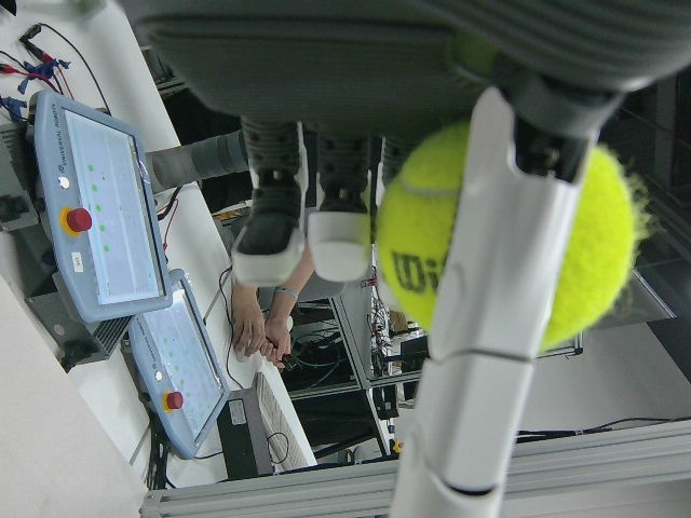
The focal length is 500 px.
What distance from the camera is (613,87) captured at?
0.088 meters

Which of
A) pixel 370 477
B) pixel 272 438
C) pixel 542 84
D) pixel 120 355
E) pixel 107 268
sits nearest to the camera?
pixel 542 84

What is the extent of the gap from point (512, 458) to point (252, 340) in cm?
77.7

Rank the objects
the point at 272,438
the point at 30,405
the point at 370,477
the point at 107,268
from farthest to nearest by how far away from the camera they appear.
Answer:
the point at 272,438 > the point at 107,268 > the point at 370,477 > the point at 30,405

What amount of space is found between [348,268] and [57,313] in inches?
23.38

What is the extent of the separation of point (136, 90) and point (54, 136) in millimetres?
485

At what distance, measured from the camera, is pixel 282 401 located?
1.459m

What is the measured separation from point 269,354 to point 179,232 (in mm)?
410

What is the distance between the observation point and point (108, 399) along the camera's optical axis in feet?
2.475

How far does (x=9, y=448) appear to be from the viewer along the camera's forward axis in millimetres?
489

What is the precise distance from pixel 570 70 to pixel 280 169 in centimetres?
11.8

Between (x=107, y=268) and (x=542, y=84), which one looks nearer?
(x=542, y=84)

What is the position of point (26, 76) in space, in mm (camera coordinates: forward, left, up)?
(734, 474, 267)

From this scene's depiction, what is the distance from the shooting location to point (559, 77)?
0.087m

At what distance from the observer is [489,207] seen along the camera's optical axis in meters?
0.100

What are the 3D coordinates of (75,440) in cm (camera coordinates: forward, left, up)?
(57.2, 31.3, -21.2)

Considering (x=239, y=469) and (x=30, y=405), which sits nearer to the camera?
(x=30, y=405)

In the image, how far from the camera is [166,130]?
3.806ft

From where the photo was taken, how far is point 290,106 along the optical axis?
0.129 m

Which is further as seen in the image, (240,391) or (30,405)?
(240,391)

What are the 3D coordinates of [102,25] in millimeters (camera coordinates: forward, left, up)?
(978, 481, 455)

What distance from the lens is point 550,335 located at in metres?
0.134

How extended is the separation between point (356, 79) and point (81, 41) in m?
0.982
